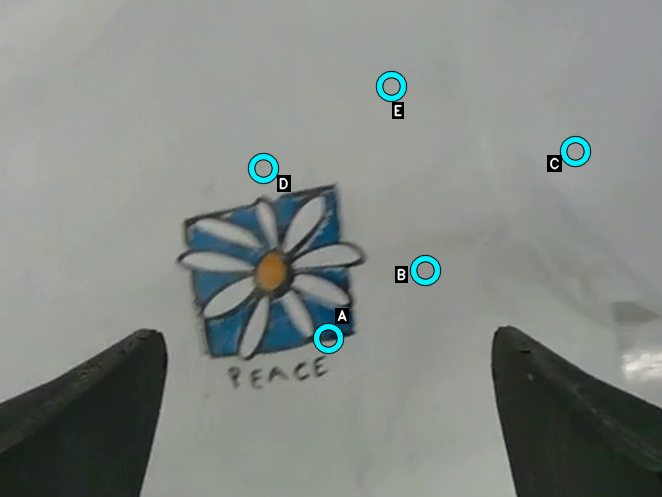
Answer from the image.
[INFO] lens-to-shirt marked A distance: 293 mm.
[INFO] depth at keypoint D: 290 mm.
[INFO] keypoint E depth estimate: 277 mm.
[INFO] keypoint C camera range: 267 mm.
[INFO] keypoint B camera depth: 282 mm.
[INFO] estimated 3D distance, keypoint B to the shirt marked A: 55 mm.
